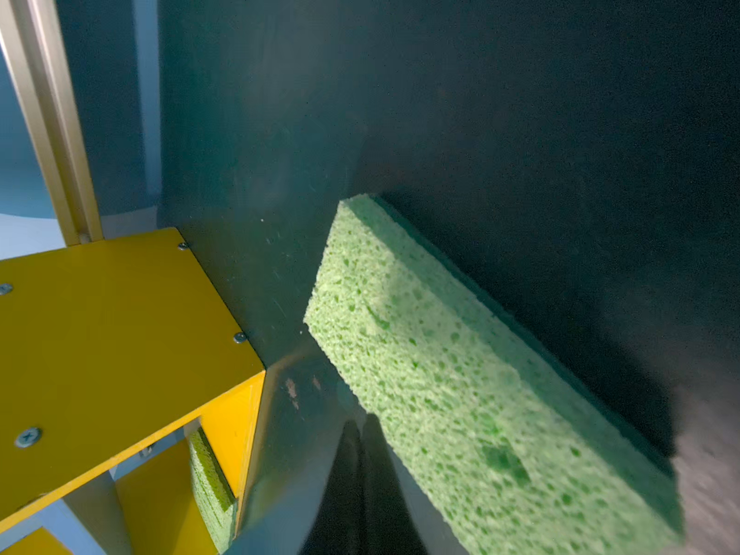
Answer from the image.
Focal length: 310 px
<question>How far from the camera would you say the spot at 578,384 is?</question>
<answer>94 millimeters</answer>
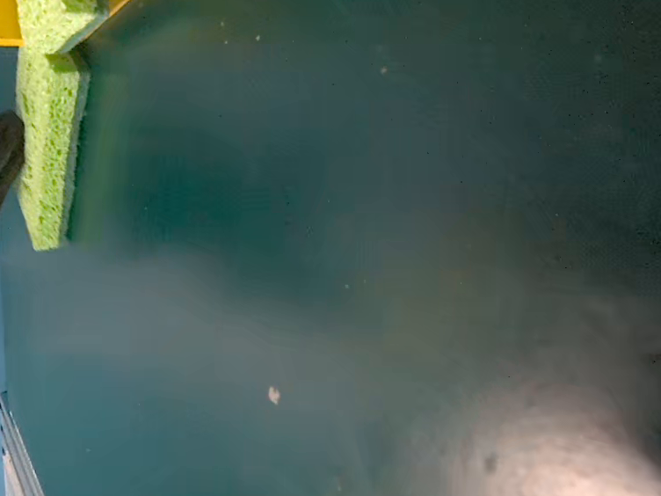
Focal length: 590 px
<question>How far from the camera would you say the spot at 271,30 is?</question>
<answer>164 millimeters</answer>
